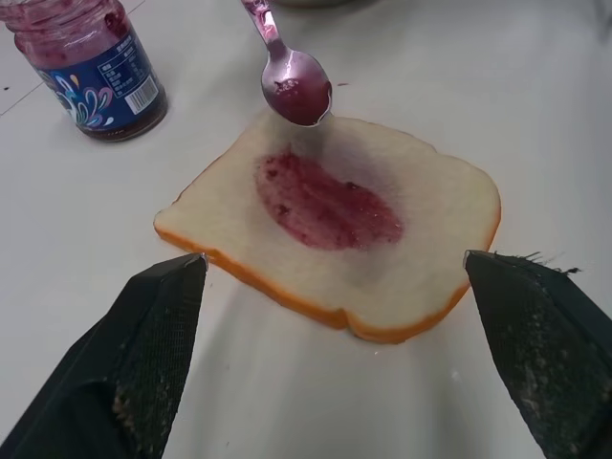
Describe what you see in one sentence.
A slice of white bread with a smear of dark red jam lies on a white surface between two dark gripper fingers, with a jam-covered spoon above it and a glass jar with a blue label at the upper left.
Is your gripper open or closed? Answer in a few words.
It is open.
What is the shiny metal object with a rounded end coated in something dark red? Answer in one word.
Spoon
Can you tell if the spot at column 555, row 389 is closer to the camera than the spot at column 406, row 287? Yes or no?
Yes
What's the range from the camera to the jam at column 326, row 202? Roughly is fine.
About 161 mm.
